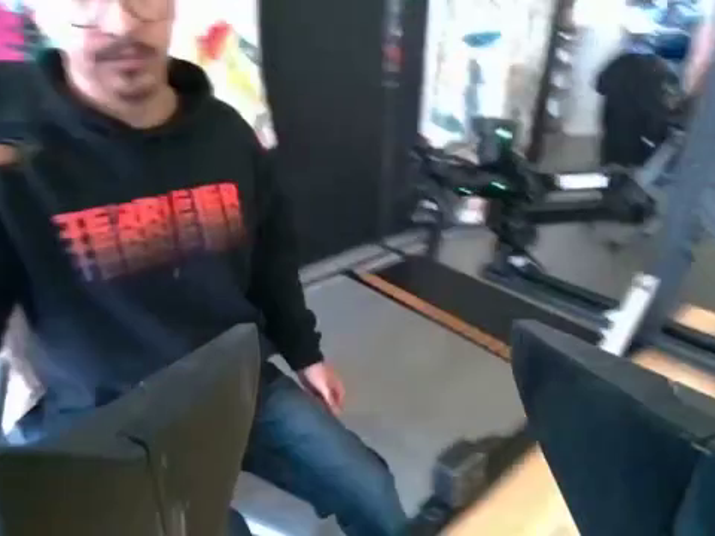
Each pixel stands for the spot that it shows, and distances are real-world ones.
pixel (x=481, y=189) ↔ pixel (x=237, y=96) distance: 1.66 metres
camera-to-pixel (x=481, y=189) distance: 0.83 metres
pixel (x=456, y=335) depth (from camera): 2.46 metres
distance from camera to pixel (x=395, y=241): 3.43 metres
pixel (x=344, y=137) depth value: 2.80 metres
